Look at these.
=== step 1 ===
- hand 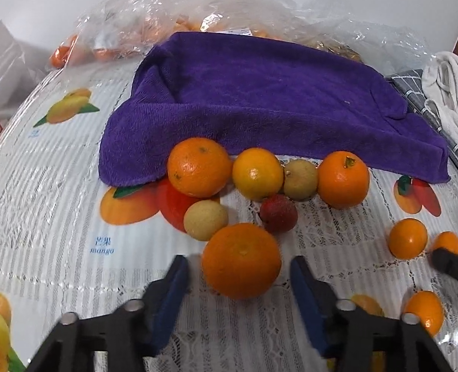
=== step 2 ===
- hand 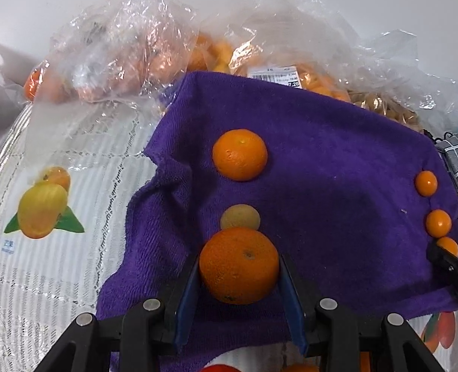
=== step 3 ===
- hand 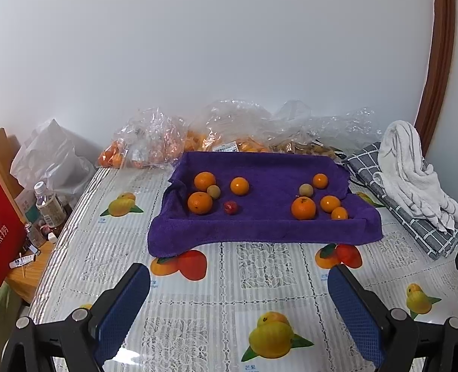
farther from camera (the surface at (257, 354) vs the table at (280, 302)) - the table at (280, 302)
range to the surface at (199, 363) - 20.1 centimeters
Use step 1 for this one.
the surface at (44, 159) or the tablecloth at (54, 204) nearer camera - the tablecloth at (54, 204)
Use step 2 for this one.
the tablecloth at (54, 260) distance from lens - 12.5 centimeters
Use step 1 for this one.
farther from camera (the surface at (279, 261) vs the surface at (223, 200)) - the surface at (223, 200)
